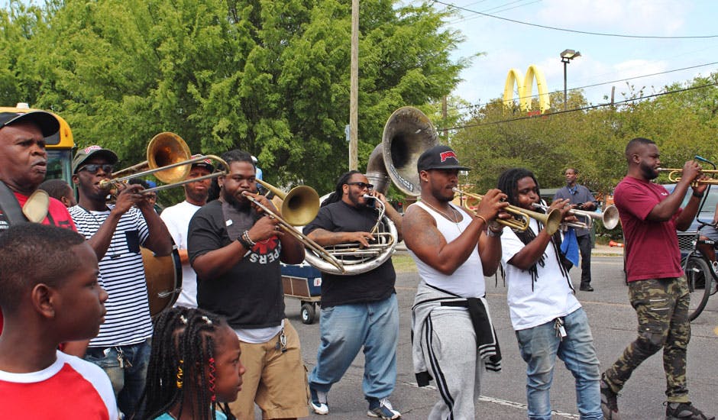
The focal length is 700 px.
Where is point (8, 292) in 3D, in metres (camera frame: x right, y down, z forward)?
(-0.95, 0.22, 1.90)

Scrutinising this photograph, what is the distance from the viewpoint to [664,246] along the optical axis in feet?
16.1

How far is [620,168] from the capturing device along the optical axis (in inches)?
1009

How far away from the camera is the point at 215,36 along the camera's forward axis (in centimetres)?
1603

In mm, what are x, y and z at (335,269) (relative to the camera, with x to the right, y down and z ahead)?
(-175, 451, 5262)

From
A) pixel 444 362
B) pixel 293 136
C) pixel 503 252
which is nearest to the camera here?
pixel 444 362

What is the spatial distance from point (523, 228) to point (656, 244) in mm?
1425

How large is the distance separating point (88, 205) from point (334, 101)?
44.9 ft

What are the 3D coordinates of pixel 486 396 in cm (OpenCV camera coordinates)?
(103, 151, 565)

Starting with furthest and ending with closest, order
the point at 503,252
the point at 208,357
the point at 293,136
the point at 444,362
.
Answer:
the point at 293,136 > the point at 503,252 > the point at 444,362 > the point at 208,357

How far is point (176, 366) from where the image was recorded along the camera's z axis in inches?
106

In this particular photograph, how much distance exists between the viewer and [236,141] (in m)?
17.3

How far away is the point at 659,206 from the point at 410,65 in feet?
47.3

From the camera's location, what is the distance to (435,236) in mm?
3785

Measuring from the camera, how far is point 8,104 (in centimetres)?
2184

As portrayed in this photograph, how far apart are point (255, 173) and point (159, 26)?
13339 mm

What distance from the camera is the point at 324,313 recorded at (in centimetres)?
544

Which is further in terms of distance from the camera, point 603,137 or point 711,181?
point 603,137

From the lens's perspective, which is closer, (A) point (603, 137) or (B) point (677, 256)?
(B) point (677, 256)

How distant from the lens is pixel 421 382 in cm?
386

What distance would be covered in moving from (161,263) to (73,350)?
4.96 feet

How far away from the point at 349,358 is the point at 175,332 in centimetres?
274

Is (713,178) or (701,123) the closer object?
(713,178)
